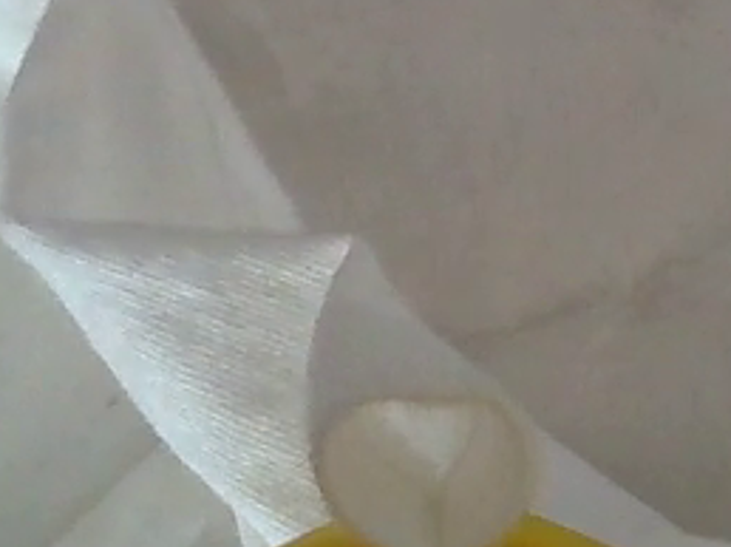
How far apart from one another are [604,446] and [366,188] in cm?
9.8

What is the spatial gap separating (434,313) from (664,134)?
0.292 feet

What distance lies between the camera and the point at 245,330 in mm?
118

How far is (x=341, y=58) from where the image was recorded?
27.2 cm

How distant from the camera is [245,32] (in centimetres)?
26.2

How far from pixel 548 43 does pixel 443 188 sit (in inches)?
2.05

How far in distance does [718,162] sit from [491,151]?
0.254 feet

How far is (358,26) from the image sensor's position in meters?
0.27

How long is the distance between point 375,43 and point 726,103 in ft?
0.38

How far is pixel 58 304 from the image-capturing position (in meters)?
0.25

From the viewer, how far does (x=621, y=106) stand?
307 millimetres

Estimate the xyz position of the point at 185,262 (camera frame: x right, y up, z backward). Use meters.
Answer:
(-0.019, 0.001, -0.120)

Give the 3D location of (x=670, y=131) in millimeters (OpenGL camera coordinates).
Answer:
(88, 41, -314)

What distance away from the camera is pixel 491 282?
29.0cm

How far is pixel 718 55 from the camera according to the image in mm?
321

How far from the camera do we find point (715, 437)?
1.051 ft

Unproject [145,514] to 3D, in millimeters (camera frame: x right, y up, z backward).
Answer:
(-48, -52, -255)
